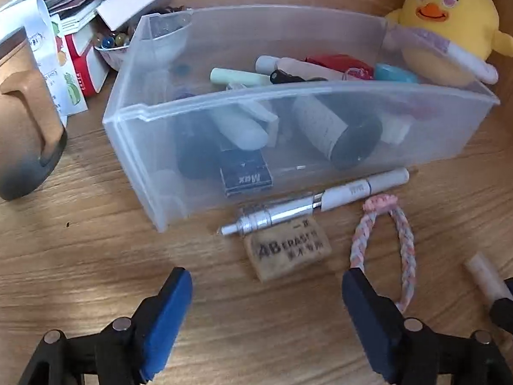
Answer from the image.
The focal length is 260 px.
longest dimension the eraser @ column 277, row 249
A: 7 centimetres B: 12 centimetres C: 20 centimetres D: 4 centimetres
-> D: 4 centimetres
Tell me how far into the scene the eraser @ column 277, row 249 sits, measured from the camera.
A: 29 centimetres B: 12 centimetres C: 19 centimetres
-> B: 12 centimetres
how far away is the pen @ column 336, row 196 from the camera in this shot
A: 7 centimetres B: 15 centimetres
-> B: 15 centimetres
